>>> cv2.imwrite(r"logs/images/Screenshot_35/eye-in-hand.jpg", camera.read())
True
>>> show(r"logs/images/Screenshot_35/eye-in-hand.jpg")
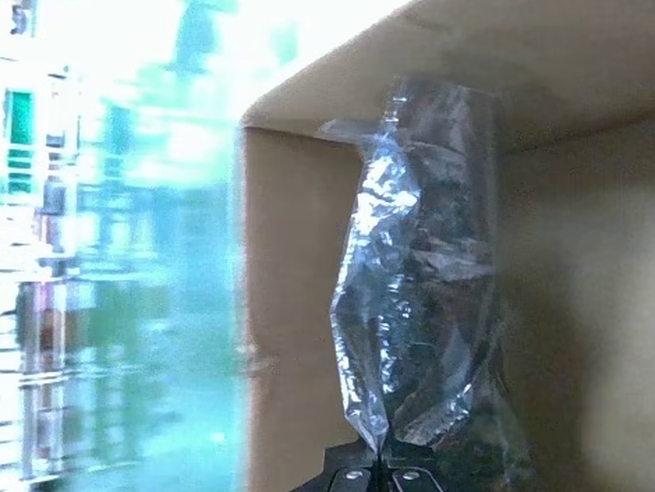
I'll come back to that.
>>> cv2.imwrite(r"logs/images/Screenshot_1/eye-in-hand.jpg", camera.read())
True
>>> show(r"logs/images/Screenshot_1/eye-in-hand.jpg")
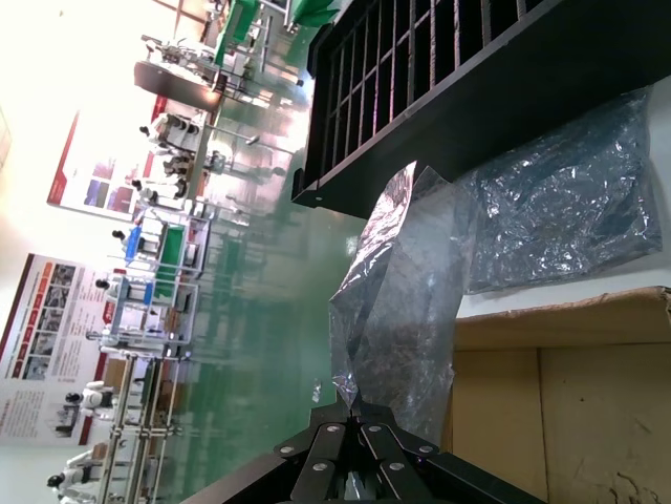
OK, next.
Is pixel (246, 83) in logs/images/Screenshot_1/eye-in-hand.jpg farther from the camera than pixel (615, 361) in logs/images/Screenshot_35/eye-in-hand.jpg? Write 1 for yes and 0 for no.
1
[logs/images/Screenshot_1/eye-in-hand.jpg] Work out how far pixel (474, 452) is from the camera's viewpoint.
~45.4 cm
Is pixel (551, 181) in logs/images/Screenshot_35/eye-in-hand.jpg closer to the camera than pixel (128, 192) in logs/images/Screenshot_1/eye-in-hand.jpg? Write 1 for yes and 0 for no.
1
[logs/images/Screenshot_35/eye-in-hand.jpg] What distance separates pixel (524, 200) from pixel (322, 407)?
~15.8 cm
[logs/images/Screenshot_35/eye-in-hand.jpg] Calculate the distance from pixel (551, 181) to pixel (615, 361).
~9.7 cm
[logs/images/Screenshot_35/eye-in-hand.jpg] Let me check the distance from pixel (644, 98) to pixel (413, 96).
~9.9 cm
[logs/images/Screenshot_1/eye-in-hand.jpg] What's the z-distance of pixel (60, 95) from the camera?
~686.6 cm
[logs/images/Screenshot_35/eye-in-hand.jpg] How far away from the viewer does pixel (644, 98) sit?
~21.5 cm
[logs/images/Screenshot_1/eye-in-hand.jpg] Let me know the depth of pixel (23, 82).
~661.4 cm
